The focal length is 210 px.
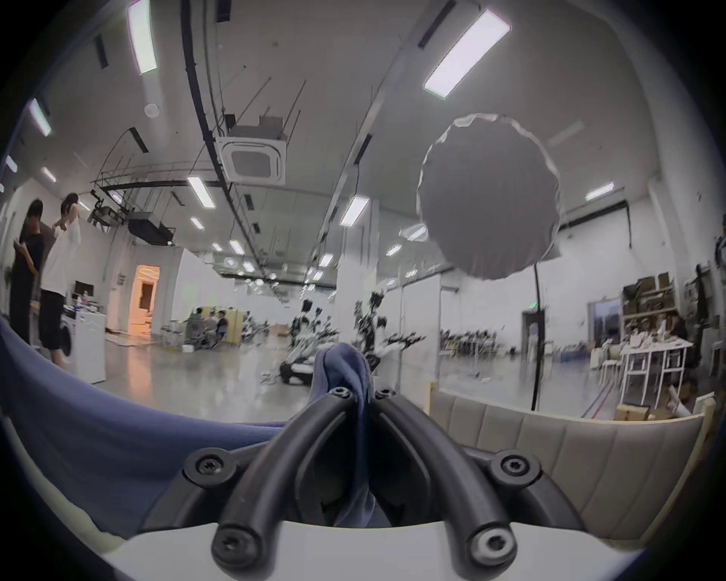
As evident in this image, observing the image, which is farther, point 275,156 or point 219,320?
point 219,320

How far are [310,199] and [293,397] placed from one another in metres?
6.080

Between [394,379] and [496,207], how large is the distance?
320.2cm

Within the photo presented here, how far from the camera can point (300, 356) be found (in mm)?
3860

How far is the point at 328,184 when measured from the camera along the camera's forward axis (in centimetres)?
601.6

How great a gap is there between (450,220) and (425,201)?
0.660ft

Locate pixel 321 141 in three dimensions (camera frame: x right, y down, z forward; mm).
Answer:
(-1010, -3623, 4333)

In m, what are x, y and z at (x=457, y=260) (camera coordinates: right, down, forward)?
(0.537, -0.174, 1.137)

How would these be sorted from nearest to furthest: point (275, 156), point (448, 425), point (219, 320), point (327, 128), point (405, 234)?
point (448, 425) → point (275, 156) → point (327, 128) → point (219, 320) → point (405, 234)

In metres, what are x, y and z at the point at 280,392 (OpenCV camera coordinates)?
(-1.312, 1.623, 3.030)

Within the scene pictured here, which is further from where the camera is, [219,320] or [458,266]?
[219,320]

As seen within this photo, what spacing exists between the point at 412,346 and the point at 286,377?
2.268m

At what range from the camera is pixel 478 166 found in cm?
81.8

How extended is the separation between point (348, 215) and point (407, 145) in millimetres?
2329

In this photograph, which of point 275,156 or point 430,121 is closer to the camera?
point 275,156

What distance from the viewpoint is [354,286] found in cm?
643.8

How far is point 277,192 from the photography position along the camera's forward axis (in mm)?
6298

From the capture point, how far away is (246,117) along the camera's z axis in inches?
131.55

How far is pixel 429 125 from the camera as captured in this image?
12.011 ft

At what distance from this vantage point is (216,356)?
470.0 cm

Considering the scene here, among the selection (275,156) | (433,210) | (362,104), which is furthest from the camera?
(362,104)

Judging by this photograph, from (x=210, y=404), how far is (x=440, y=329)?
3.085m

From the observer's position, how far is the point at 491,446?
519 millimetres
